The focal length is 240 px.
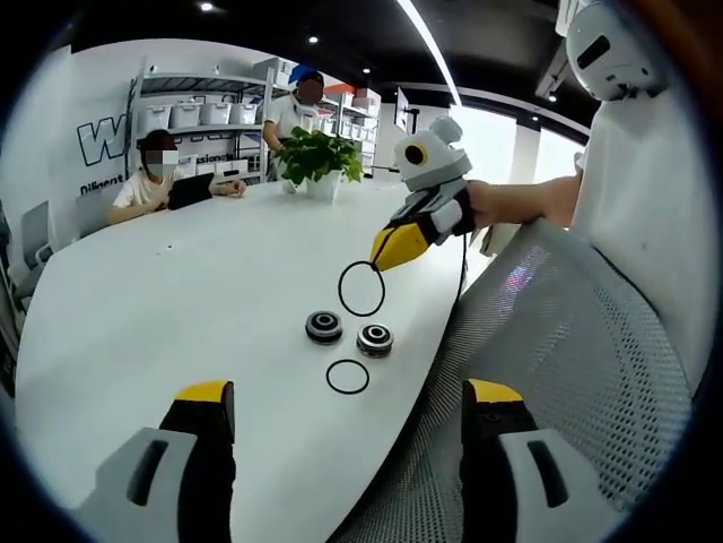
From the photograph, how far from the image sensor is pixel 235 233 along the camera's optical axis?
0.545m

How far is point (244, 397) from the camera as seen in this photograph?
0.616 ft

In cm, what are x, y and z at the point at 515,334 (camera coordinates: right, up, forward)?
(15.2, -5.8, 18.8)

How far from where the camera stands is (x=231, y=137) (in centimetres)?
235.0

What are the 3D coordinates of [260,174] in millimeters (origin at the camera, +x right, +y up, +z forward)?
(-1067, 1100, 2333)

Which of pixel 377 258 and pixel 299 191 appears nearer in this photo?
pixel 377 258

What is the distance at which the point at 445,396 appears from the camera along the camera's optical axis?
22.4 centimetres

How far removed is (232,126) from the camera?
179.7 centimetres

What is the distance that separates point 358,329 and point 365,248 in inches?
10.45

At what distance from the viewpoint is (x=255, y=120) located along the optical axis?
2.176 meters

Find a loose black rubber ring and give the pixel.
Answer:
(347,378)

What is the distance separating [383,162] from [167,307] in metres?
5.852

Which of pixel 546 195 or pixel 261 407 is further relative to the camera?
pixel 546 195

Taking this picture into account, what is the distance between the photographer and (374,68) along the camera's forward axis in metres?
3.495

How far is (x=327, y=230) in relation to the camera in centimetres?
61.6

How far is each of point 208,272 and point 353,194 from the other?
86.5cm

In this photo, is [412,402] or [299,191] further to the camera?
[299,191]

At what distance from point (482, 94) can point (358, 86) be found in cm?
264.1
